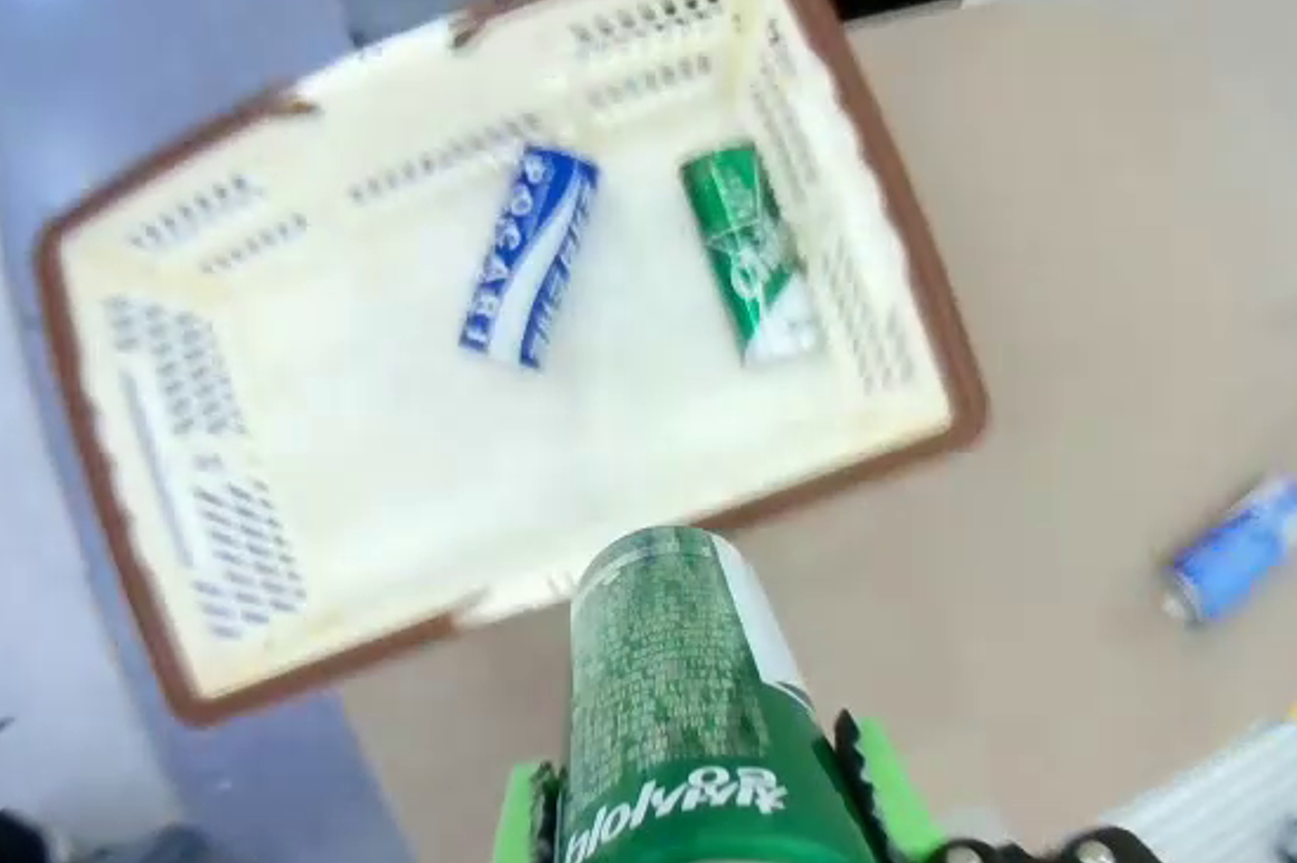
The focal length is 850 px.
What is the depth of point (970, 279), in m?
0.518
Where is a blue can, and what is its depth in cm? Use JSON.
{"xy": [524, 255], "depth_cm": 46.8}
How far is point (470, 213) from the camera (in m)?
0.511
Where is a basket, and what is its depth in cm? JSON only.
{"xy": [107, 508], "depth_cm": 33.5}
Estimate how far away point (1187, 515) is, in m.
0.537
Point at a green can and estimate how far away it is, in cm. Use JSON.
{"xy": [685, 741], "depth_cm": 12.5}
